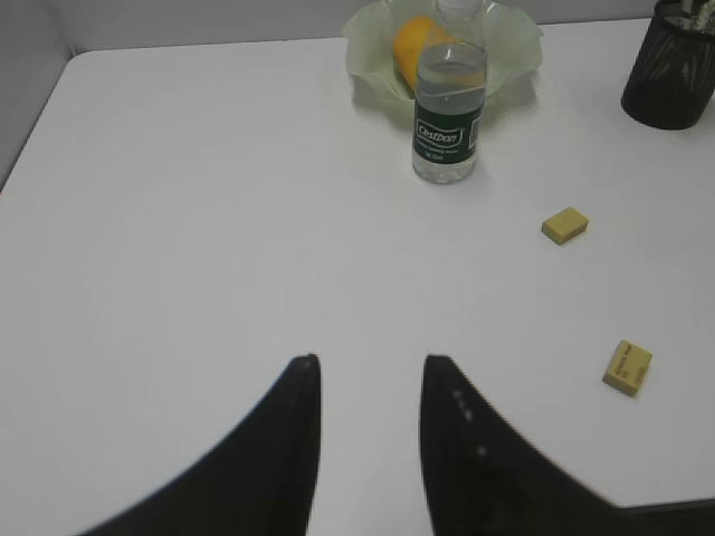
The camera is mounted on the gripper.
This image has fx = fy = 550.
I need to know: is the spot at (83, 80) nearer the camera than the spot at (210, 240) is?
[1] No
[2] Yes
1
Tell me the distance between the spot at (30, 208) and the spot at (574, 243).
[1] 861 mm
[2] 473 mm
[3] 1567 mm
2
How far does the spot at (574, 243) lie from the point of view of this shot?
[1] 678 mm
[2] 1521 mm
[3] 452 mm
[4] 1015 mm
3
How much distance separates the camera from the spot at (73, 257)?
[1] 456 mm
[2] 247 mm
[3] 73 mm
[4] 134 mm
1
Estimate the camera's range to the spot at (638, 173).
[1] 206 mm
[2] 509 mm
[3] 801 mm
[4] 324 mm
2
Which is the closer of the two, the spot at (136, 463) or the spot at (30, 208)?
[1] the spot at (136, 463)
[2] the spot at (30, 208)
1
